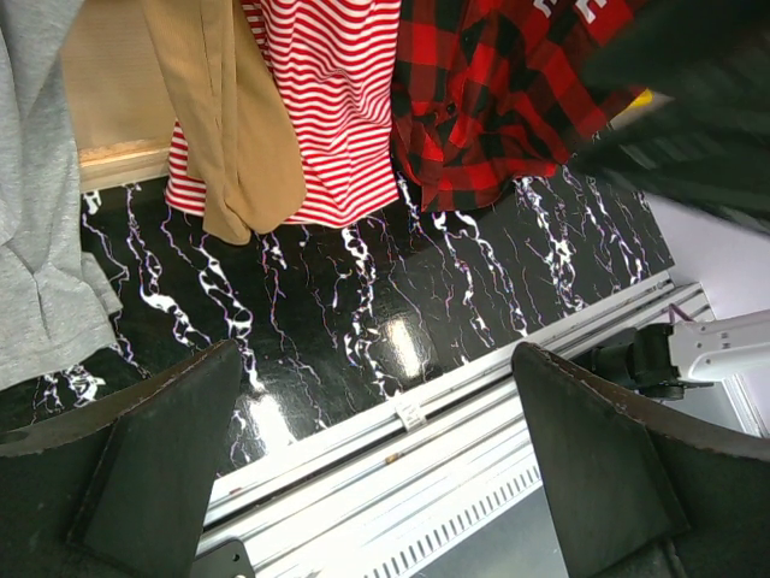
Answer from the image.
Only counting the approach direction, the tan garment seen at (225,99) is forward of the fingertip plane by 10.6 inches.
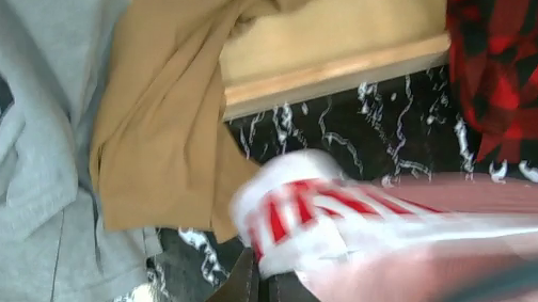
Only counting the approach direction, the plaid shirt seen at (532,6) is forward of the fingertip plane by 12.9 inches.
